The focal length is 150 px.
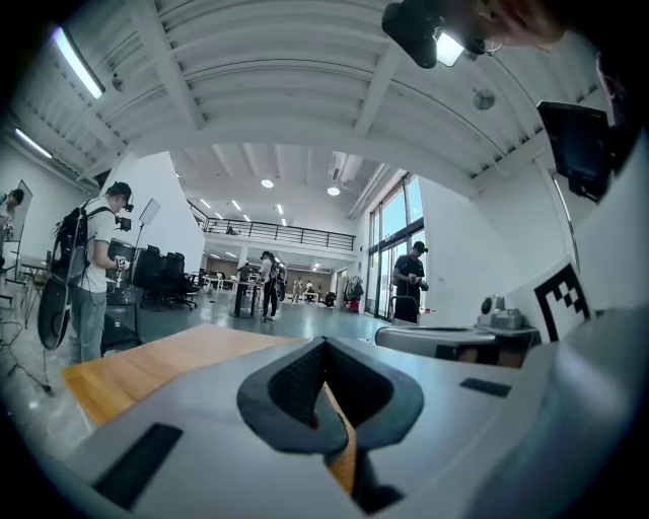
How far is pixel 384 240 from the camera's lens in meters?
5.223

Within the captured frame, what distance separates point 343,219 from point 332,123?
5.786 metres

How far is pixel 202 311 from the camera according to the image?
274.3 cm

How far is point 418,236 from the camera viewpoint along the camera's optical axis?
3681 mm

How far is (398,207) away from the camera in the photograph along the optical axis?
476.5cm

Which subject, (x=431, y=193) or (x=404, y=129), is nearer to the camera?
(x=404, y=129)

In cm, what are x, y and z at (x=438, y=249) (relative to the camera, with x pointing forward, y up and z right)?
(255.4, 21.5, 224.0)

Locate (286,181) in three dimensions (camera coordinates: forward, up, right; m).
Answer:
(6.693, 3.765, -1.741)

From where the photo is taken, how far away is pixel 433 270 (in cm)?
262.0

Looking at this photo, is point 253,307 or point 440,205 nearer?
point 440,205

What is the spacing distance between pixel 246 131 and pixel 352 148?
122.9 cm

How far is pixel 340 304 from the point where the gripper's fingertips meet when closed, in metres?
6.703

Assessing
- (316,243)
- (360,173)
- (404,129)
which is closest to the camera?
(404,129)

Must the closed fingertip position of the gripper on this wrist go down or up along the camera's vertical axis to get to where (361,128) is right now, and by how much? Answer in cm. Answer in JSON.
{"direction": "up", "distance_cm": 144.6}

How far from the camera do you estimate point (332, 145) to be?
1.496m

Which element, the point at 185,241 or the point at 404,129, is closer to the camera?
the point at 404,129

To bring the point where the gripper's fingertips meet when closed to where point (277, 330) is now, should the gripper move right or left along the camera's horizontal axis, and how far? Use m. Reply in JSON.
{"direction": "left", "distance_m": 0.868}

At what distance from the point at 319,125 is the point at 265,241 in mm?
5821

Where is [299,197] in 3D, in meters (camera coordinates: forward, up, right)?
(6.855, 3.017, -1.107)

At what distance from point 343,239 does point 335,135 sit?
221.97 inches

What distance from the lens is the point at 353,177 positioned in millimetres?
5710

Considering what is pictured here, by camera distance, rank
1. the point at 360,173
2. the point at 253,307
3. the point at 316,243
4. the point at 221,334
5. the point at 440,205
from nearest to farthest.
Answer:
1. the point at 221,334
2. the point at 440,205
3. the point at 253,307
4. the point at 360,173
5. the point at 316,243

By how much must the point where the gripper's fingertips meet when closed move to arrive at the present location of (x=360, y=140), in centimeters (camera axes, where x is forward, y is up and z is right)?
(134.2, 143.1, 41.8)

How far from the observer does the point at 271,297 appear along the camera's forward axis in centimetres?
332.7

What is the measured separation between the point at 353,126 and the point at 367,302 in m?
5.768

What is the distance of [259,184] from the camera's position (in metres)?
6.580

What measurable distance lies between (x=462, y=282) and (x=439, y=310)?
669mm
